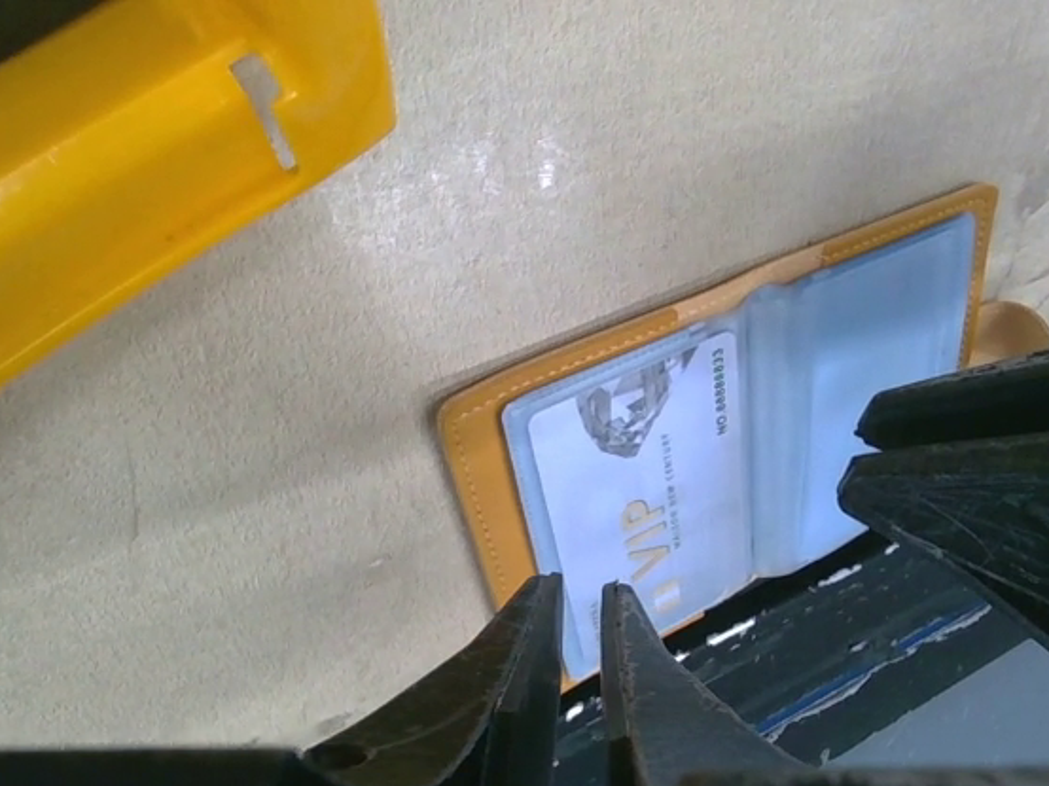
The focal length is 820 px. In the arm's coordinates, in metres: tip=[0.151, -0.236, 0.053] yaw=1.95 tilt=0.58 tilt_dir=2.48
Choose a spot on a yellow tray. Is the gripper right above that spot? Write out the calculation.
Yellow tray: pixel (78, 169)
Going straight down, the gripper lands at: (491, 482)
Offset right in the picture: about -0.056 m
Offset up in the picture: about 0.081 m
Picture right, in the arm's axes = (cos(yaw), sin(yaw)) = (cos(1.95), sin(1.95)) = (-0.370, 0.929)
Picture up, in the arm's axes = (-sin(yaw), cos(yaw)) = (-0.929, -0.370)
Move = offset right * picture right + offset up * picture up = -0.056 * (-0.370, 0.929) + 0.081 * (-0.929, -0.370) = (-0.055, -0.082) m
Target = tip + move = (0.151, -0.236) + (-0.055, -0.082) = (0.096, -0.318) m
Length of the move = sqrt((-0.055)^2 + (-0.082)^2) = 0.099 m
Lined up (within 0.02 m)? 0.099 >= 0.02, so no
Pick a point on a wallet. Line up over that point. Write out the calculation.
Wallet: pixel (654, 449)
Going straight down, the gripper lands at: (491, 482)
Offset right in the picture: about 0.041 m
Offset up in the picture: about -0.002 m
Picture right, in the arm's axes = (cos(yaw), sin(yaw)) = (cos(1.95), sin(1.95)) = (-0.370, 0.929)
Picture up, in the arm's axes = (-sin(yaw), cos(yaw)) = (-0.929, -0.370)
Move = offset right * picture right + offset up * picture up = 0.041 * (-0.370, 0.929) + (-0.002) * (-0.929, -0.370) = (-0.013, 0.039) m
Target = tip + move = (0.151, -0.236) + (-0.013, 0.039) = (0.138, -0.197) m
Length of the move = sqrt((-0.013)^2 + 0.039^2) = 0.041 m
Lined up already (within 0.02 m)? 0.041 >= 0.02, so no
